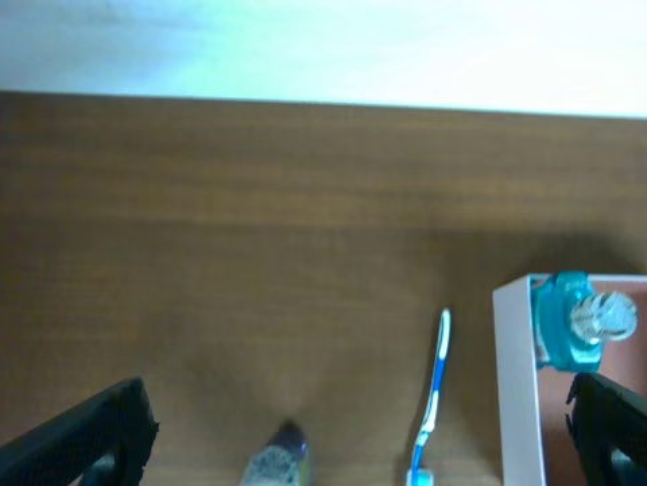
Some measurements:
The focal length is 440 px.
Compute the depth of the blue mouthwash bottle near [582, 317] in camera coordinates. Measure in centimeters.
~30 cm.

Sideways, where's the blue mouthwash bottle near [582, 317] compared to the fingertips (centimeters)?
15 cm right.

